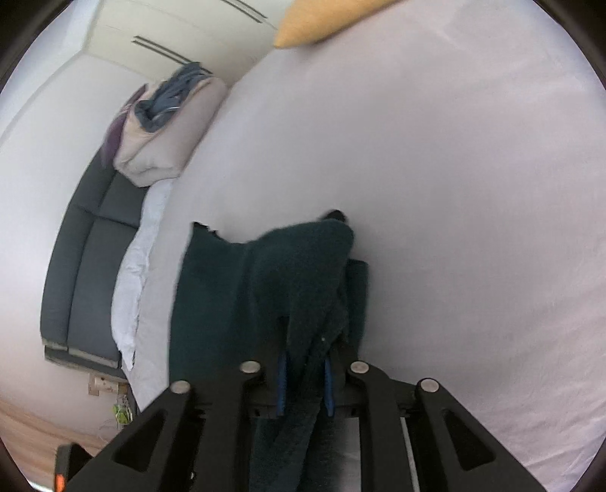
In the comparison between the point at 405,293 and the point at 185,206, the closer to the camera is the point at 405,293.
Along the camera's viewing axis, the point at 401,182 is 14.8 cm out.
The point at 216,140 is at a depth of 65.6 cm.
Along the depth axis, the point at 389,94 lies beyond the point at 489,321 by 9.2 cm.
The point at 352,180 is at a depth of 18.2 cm.
The actual distance between the point at 352,180 and the point at 401,182 is close to 4.6 cm.
